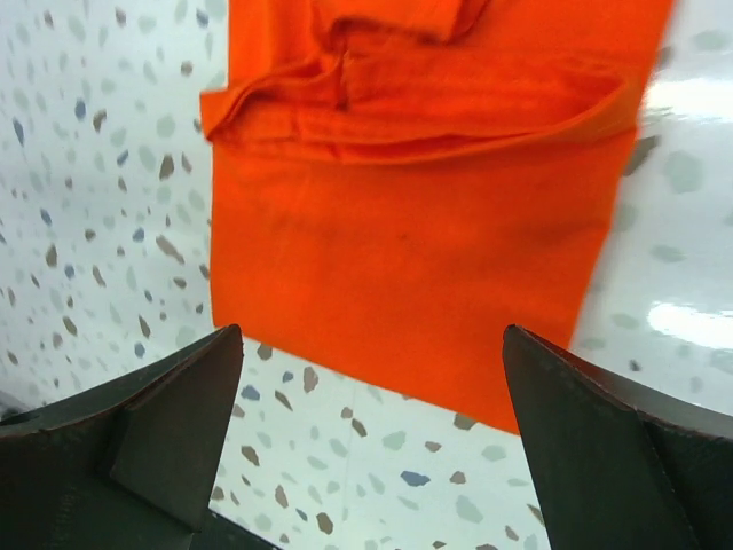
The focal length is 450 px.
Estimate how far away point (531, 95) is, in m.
0.20
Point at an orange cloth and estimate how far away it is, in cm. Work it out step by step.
Position in the image: (420, 155)
Edge pixels: (201, 102), (608, 221)
Apparent size = √((608 − 201)² + (221 − 102)²) = 424 px
Real size ≈ 20.8 cm
Depth = focal length × real size ÷ apparent size = 450 × 20.8 ÷ 424 = 22.1 cm
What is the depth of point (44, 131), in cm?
36.4
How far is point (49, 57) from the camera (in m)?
0.34
